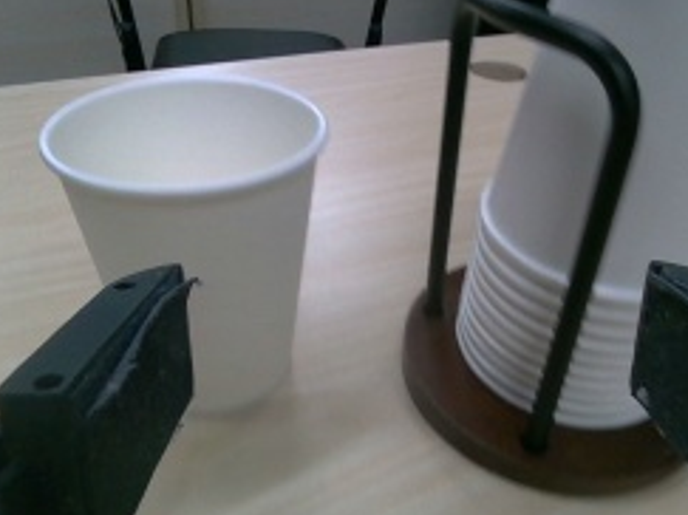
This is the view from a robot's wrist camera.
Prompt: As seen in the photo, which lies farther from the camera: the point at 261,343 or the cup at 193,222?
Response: The point at 261,343 sits farther back.

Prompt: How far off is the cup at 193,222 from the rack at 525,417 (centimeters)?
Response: The distance is about 11.8 cm.

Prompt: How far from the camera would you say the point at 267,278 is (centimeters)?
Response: 18.0 cm.

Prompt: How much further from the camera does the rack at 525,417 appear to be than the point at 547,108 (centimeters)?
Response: Roughly 3.6 cm.

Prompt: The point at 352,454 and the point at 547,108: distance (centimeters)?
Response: Approximately 11.8 cm.

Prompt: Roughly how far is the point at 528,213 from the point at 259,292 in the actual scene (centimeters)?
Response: About 8.0 cm apart.

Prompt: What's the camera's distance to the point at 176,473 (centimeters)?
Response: That's 18.5 cm.

